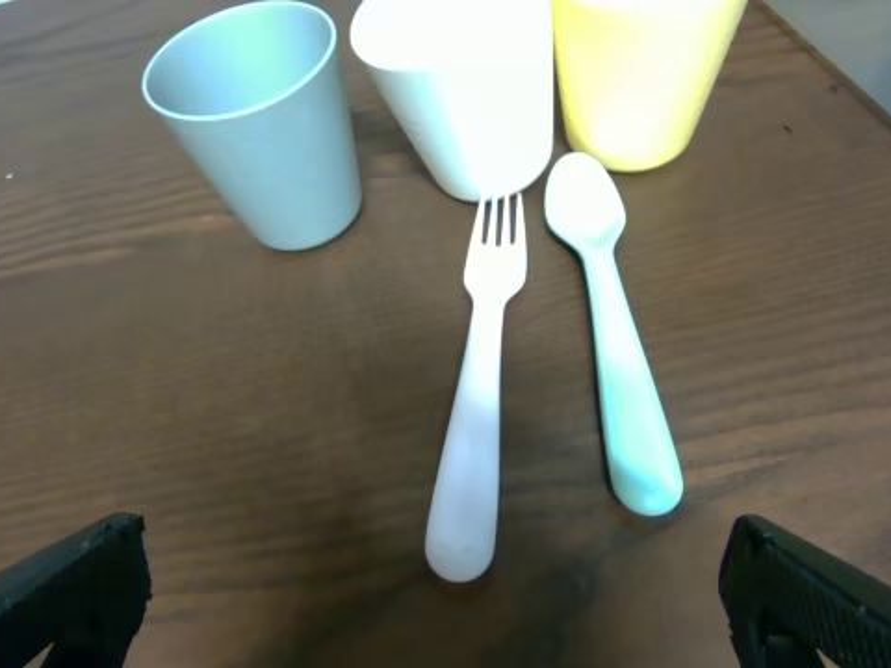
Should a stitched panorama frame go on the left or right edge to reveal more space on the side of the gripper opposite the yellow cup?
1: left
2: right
1: left
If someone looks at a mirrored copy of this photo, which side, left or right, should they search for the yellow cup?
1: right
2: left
2: left
